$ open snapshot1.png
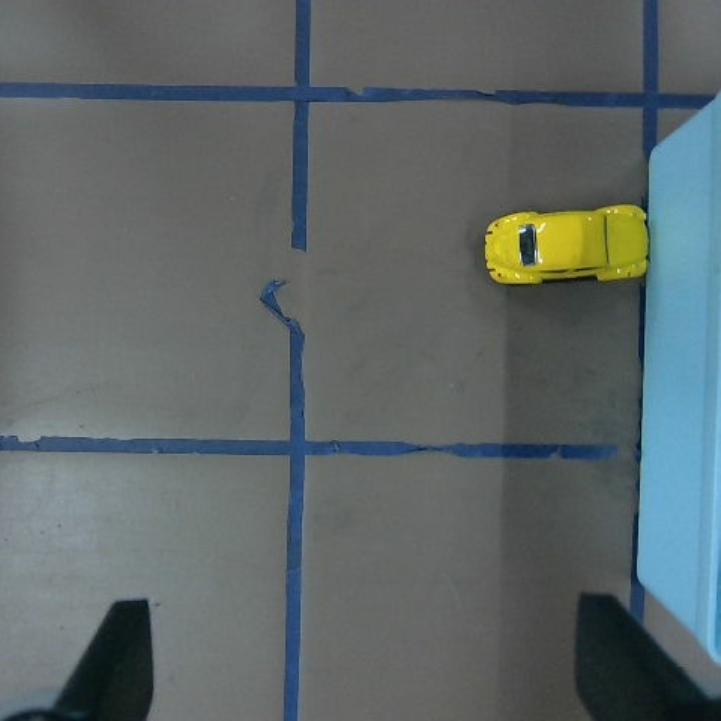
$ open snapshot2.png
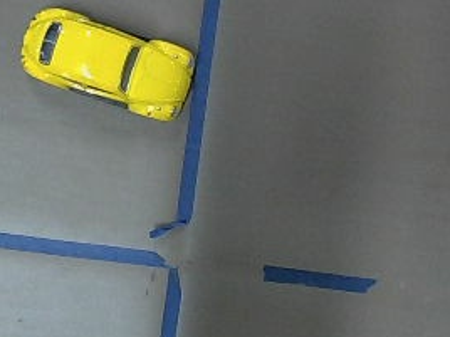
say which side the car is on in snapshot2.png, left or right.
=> left
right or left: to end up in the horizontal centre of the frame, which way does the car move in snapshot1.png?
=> left
